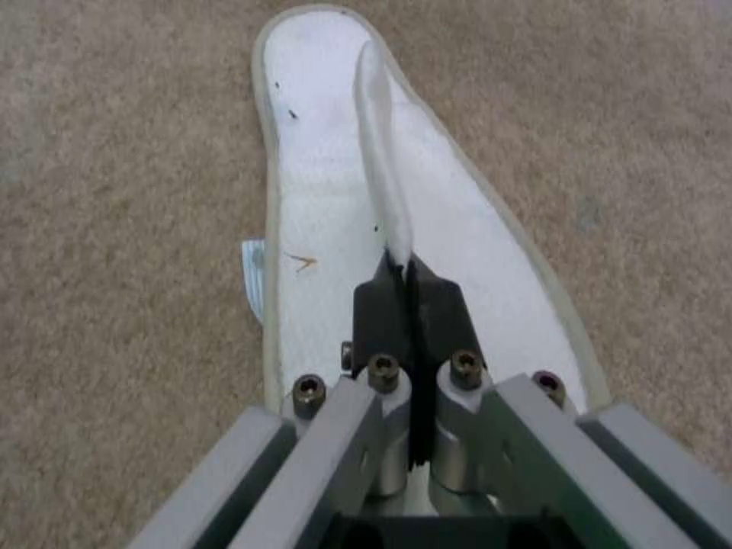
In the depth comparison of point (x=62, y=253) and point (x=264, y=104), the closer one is point (x=62, y=253).
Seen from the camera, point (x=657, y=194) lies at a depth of 23 cm.
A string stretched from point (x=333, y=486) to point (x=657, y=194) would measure 26 cm.
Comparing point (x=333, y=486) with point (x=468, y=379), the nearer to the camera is point (x=333, y=486).
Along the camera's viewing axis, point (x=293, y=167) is 20 cm out.
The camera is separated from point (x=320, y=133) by 21 cm.
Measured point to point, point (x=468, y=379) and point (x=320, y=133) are 15 cm apart.
